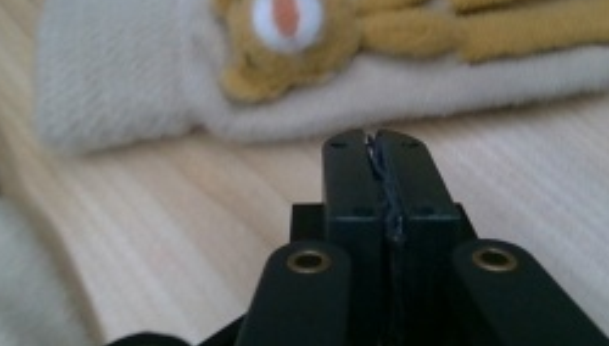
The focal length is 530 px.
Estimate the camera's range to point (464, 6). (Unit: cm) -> About 16.7 centimeters.
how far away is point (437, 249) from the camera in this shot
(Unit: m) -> It's 0.074 meters away.
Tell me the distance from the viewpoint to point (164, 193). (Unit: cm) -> Its depth is about 17.2 centimeters.
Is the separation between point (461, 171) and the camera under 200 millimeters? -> Yes
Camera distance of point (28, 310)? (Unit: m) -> Looks like 0.153 meters.
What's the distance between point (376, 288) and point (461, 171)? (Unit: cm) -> About 9.4 centimeters, straight-line.
